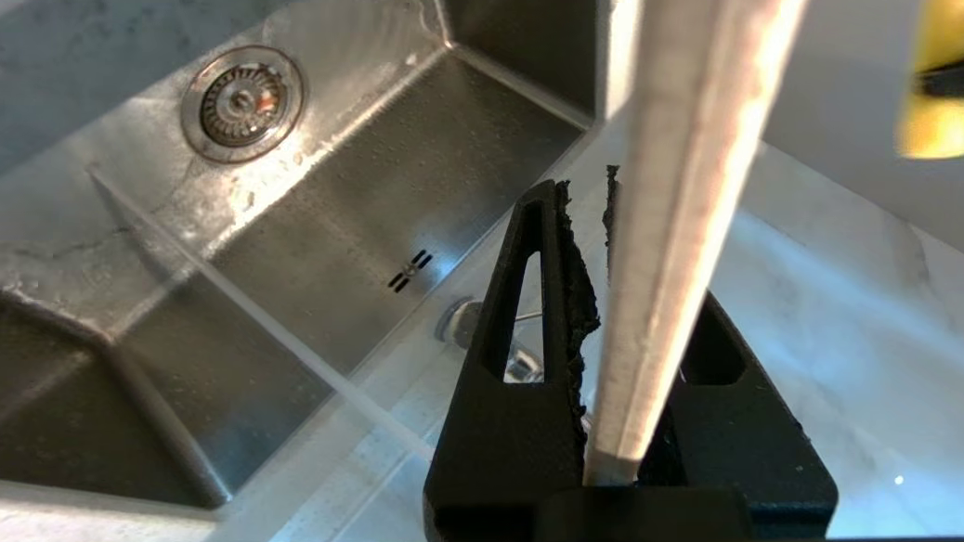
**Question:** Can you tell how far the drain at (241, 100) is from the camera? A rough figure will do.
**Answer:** 21in

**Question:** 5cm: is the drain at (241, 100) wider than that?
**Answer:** yes

